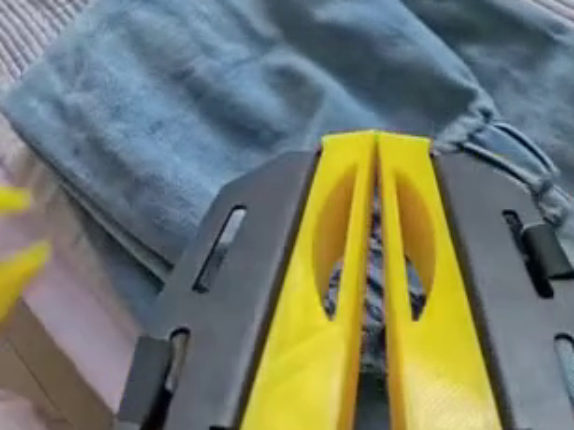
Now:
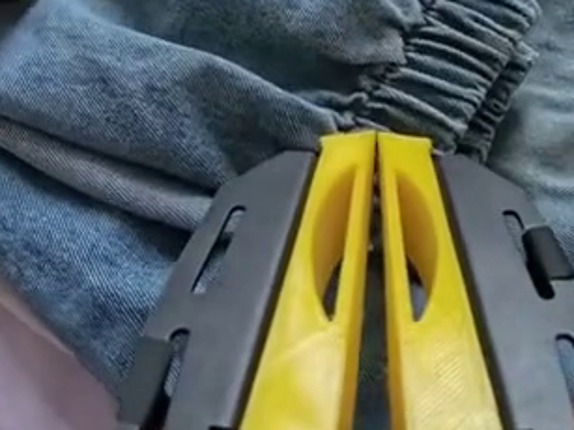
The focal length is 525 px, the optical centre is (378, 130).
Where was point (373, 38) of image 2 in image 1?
hidden
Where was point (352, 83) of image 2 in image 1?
hidden
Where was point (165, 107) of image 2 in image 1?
hidden
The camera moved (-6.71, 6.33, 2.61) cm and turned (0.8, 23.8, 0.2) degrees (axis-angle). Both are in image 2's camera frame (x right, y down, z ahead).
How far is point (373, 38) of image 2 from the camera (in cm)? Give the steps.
In image 1: hidden, so can't triangulate
Estimated depth ≈ 15.8 cm
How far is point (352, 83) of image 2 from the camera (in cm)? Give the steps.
In image 1: hidden, so can't triangulate
Estimated depth ≈ 15.7 cm
